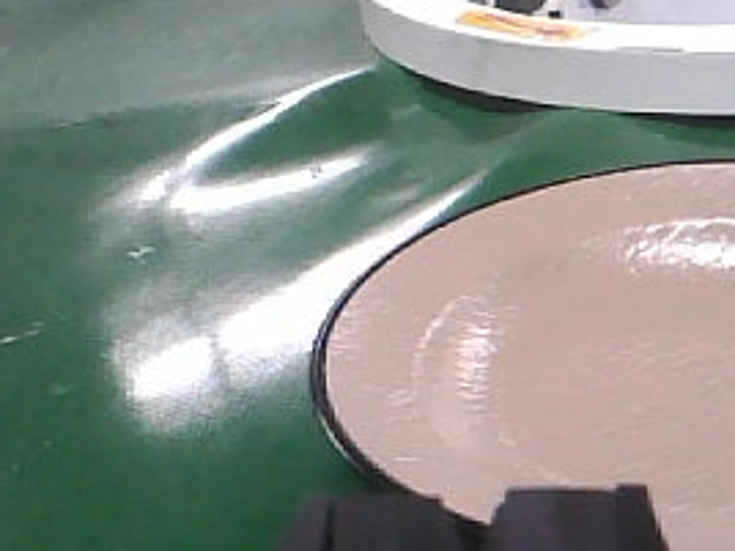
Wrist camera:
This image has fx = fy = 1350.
The point at (401, 75) is at a depth of 0.757 meters.
The offset in depth of the point at (248, 160) relative to the point at (45, 459) is 0.217 meters.
The segment joining the point at (522, 108) and the point at (45, 459) has a length of 0.327 meters.
In this image, the depth of the point at (209, 256) is roughly 0.578 meters.
The camera is separated from the point at (522, 108) by 0.682 meters.
From the lens, the point at (610, 272) is about 0.441 meters away.
